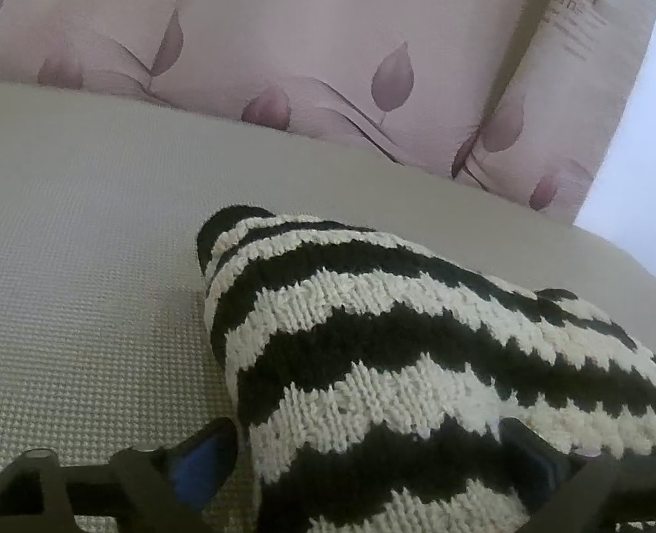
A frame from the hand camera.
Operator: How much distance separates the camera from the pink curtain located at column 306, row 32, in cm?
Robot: 49.6 centimetres
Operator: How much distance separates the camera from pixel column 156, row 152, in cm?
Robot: 38.6 centimetres
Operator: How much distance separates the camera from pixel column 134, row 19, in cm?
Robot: 43.5 centimetres
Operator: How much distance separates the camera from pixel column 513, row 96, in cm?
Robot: 56.0 centimetres
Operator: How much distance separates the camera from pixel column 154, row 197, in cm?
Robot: 31.3 centimetres
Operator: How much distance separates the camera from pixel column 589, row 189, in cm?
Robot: 70.9 centimetres
